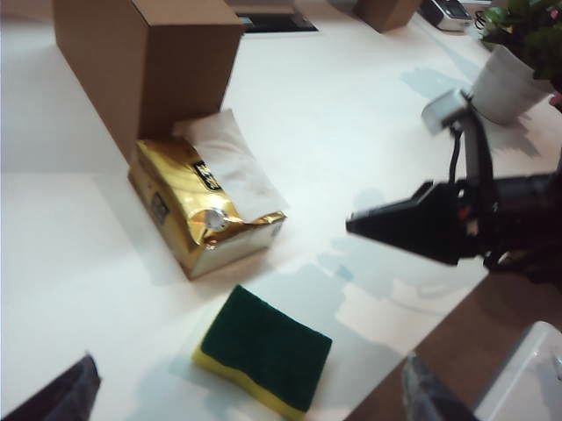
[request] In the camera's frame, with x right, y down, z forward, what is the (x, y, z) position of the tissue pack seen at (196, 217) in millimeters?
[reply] (-82, 5, 352)
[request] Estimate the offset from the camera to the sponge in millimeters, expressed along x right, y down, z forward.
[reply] (-30, 111, 329)
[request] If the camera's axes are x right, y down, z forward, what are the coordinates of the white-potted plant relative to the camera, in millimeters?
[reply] (457, -273, 783)
